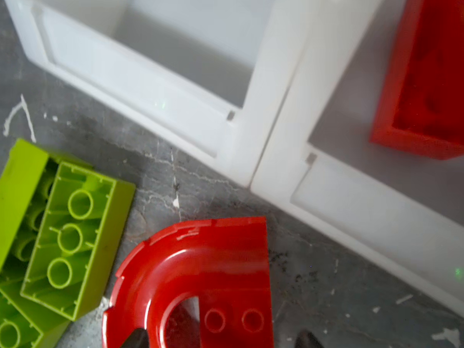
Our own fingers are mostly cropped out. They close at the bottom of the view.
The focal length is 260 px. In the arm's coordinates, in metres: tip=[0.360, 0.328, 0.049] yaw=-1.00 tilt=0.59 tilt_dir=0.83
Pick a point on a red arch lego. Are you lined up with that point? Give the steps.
Red arch lego: at (209, 267)
Where the gripper would land: (226, 325)
Gap right in the picture ≈ -0.008 m
Gap up in the picture ≈ 0.021 m
Picture right, in the arm's axes = (cos(yaw), sin(yaw)) = (cos(-1.00), sin(-1.00)) = (0.540, -0.841)
Picture up, in the arm's axes = (-sin(yaw), cos(yaw)) = (0.841, 0.540)
Move = gap right · picture right + gap up · picture up = -0.008 · (0.540, -0.841) + 0.021 · (0.841, 0.540) = (0.013, 0.018) m
Target = tip + move = (0.360, 0.328) + (0.013, 0.018) = (0.373, 0.346) m
Distance to move = √(0.013² + 0.018²) = 0.022 m
Lined up (within 0.02 m)? 0.022 ≥ 0.02, so no
